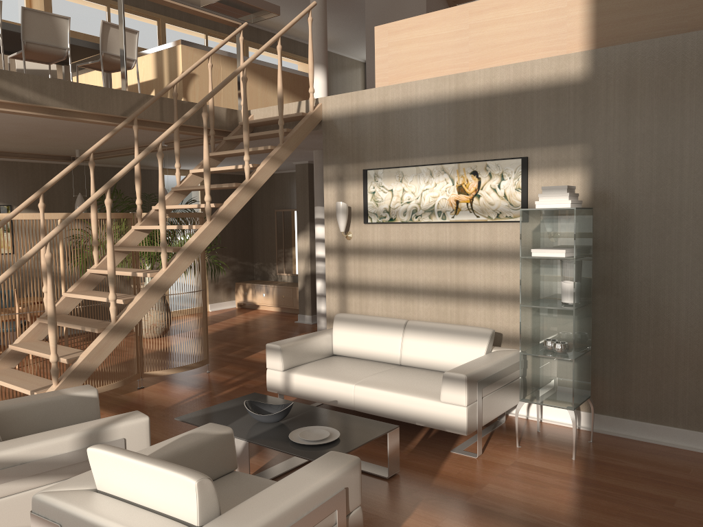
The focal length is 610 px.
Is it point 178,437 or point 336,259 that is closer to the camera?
point 178,437

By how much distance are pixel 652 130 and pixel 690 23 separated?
0.75 m

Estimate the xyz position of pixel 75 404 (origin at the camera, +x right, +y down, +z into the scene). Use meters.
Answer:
(-1.59, 0.81, 3.51)

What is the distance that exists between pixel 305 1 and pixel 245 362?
20.6 feet

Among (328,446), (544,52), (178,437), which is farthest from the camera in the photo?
(544,52)

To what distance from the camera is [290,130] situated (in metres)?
5.51

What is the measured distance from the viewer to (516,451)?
4021 mm

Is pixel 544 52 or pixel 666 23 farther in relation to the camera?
pixel 544 52

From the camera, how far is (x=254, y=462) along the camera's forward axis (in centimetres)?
392

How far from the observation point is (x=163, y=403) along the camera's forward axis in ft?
17.1

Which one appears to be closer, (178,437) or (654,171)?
(178,437)

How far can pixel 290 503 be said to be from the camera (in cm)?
212

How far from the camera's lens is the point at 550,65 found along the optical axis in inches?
174

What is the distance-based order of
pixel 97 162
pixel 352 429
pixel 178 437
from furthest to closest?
pixel 97 162, pixel 352 429, pixel 178 437

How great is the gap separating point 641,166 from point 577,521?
2351 millimetres

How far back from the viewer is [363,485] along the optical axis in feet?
11.7

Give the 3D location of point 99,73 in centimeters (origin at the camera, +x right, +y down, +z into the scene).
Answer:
(-332, -250, 801)

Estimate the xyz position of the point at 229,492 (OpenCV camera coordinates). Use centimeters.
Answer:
(-52, 98, 259)

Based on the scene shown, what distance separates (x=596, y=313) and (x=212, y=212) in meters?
7.51

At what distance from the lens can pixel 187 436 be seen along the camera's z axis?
277 centimetres

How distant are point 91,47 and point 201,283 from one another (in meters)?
2.75

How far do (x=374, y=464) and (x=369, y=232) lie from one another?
230cm

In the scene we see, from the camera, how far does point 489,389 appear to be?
4.04m
